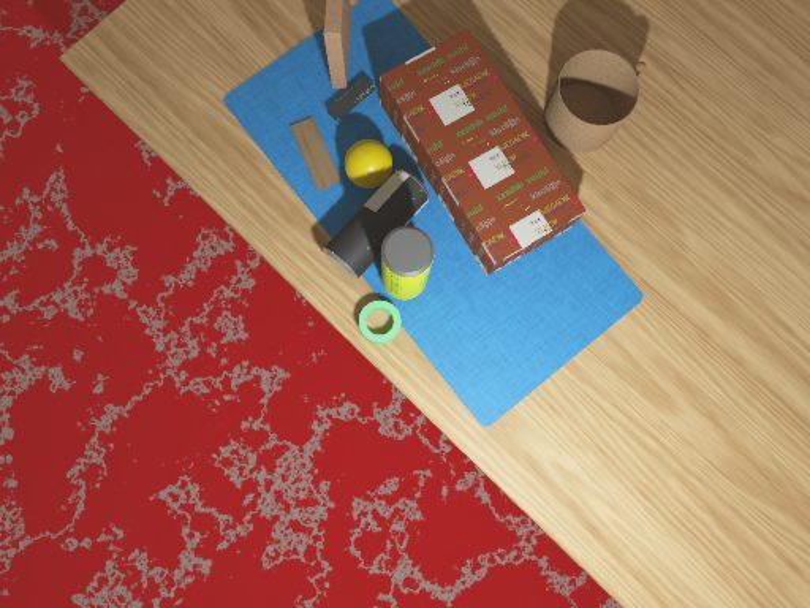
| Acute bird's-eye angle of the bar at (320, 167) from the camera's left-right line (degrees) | 66 |
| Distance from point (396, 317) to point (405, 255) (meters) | 0.123 |
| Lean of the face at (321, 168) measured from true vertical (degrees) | 90 |
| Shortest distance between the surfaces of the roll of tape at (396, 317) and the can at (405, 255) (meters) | 0.011 |
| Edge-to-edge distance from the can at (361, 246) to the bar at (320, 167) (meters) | 0.050 |
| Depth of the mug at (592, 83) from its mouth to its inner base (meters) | 0.077 |
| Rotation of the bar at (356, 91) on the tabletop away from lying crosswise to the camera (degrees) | 43 |
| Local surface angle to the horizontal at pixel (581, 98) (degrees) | 0 |
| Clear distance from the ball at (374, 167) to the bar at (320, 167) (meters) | 0.015 |
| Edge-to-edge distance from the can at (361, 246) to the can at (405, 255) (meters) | 0.010 |
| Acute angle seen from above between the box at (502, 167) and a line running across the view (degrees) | 60 |
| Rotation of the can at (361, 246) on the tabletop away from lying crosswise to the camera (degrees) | 49 |
